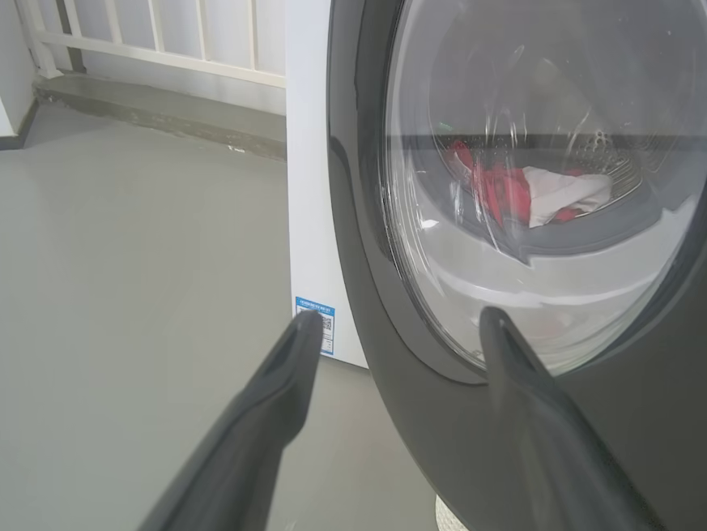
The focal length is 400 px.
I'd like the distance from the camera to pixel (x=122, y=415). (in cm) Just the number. 63.9
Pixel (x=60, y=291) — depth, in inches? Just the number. 34.0
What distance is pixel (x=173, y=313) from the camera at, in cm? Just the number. 81.6
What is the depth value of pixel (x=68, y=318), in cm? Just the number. 80.1
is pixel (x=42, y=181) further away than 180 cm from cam No
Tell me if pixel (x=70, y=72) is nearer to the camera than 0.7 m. No
